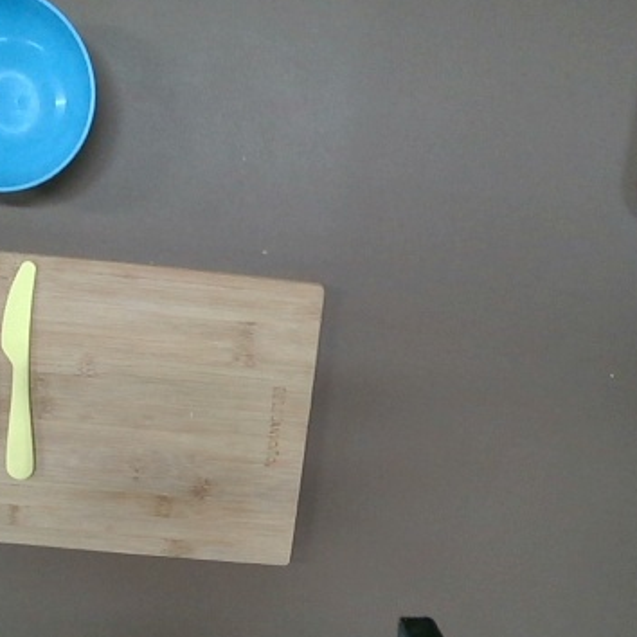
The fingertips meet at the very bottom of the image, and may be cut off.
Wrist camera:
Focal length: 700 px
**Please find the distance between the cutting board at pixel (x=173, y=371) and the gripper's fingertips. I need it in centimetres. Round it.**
39cm

